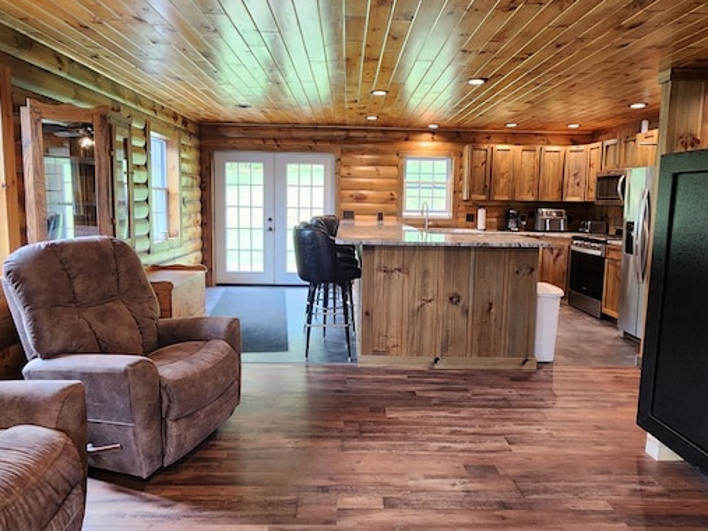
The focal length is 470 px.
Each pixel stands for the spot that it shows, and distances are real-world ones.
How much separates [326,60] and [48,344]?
8.23ft

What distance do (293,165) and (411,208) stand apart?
1.82 m

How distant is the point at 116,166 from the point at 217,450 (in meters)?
2.37

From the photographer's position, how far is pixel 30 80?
311cm

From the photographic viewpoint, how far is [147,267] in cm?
480

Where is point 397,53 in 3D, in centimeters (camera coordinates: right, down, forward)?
(30, -146, 318)

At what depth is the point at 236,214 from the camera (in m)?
6.82

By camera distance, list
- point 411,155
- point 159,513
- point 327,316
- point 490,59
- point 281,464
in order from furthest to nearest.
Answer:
point 411,155 → point 327,316 → point 490,59 → point 281,464 → point 159,513

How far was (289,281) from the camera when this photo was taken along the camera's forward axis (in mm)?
6942

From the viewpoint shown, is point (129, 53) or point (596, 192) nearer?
point (129, 53)

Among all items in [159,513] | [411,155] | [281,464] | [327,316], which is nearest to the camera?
[159,513]

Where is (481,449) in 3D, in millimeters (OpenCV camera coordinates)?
(653, 939, 2431)

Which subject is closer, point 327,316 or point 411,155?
point 327,316

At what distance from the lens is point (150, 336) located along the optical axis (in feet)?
8.69

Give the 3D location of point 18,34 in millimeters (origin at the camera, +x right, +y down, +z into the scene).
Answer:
(-2084, -1441, 2921)

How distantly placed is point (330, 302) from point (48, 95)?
3491 millimetres

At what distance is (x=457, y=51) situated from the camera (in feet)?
10.1

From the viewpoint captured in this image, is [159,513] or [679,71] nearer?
[159,513]

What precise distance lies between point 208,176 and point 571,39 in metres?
5.14

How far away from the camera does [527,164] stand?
6453mm

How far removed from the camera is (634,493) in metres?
2.09

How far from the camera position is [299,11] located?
2.49 meters

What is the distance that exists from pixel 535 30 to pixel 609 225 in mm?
4303
